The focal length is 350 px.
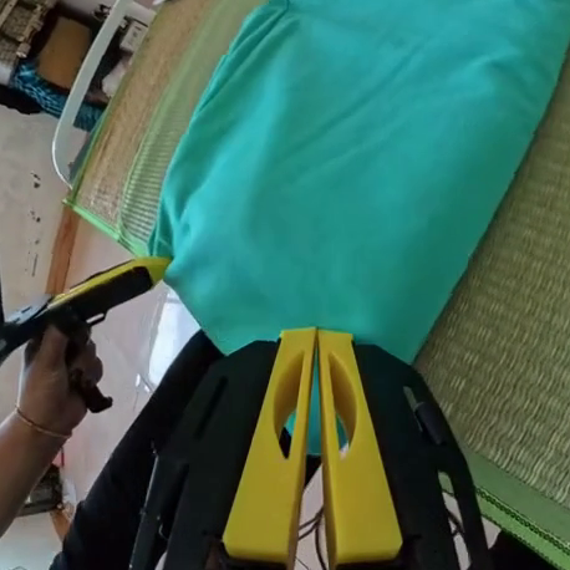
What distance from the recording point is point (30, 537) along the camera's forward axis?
6.851ft

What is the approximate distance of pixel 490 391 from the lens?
6.90 inches

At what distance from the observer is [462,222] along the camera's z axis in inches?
7.22

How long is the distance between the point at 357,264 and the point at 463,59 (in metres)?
0.163

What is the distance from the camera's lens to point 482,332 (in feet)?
0.613

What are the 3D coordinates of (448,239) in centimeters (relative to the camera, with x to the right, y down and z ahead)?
(9.1, -2.8, 18.5)

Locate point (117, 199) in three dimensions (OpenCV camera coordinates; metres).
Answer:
(-0.294, -0.155, 0.580)

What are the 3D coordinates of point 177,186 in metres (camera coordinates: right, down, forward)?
(-0.111, -0.103, 0.352)

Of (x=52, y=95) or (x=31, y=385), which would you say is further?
(x=52, y=95)

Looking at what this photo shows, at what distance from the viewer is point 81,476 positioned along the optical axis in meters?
2.187

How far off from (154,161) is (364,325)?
0.442 m

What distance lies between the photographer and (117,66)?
1.780m

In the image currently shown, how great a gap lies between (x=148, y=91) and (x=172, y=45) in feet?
0.345

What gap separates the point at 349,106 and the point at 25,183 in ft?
9.691

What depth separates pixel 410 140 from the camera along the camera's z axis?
208 mm

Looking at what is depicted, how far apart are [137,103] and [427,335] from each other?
70.9 centimetres

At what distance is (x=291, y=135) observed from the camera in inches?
10.49

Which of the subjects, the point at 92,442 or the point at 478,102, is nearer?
the point at 478,102

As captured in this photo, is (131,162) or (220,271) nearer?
(220,271)

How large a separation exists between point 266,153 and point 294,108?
4.9 cm

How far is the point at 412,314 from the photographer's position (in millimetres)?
190

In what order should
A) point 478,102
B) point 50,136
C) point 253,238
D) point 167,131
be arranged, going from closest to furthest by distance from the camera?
1. point 478,102
2. point 253,238
3. point 167,131
4. point 50,136

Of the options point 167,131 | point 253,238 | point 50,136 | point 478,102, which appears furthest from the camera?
point 50,136
